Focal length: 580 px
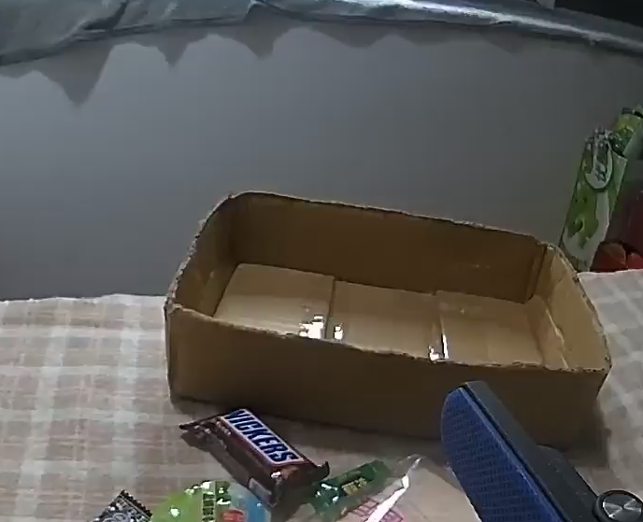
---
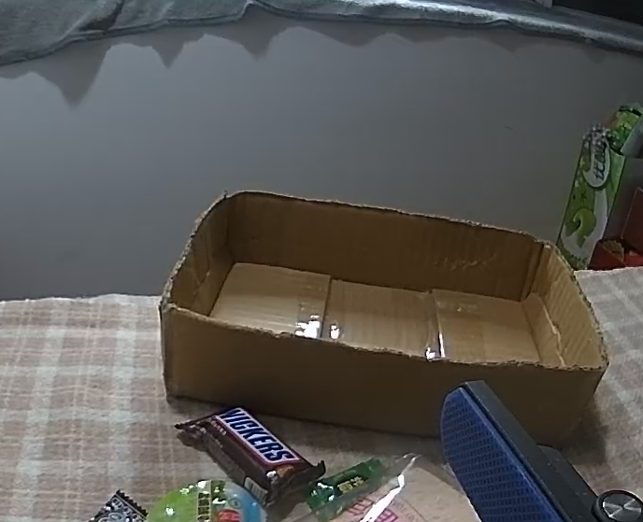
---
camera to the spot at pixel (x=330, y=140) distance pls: approx. 83.7 cm
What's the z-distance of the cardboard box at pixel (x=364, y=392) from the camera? approx. 30.4 cm
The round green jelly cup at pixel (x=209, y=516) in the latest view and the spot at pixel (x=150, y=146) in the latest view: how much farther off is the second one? approx. 51.8 cm
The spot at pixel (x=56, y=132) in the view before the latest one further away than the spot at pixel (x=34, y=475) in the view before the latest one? yes
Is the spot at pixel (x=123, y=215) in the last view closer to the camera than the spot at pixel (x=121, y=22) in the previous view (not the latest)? no
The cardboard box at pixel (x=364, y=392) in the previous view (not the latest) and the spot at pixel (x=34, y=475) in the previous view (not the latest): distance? approx. 17.9 cm
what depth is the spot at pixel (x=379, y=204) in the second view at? approx. 91.7 cm
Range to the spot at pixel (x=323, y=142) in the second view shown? approx. 83.5 cm
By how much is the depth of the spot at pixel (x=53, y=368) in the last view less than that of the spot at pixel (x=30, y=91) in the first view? 34.0 cm
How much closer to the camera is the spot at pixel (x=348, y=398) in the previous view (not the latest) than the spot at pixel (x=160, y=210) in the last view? 49.8 cm
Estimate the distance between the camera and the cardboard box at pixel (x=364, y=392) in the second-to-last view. approx. 30.5 cm
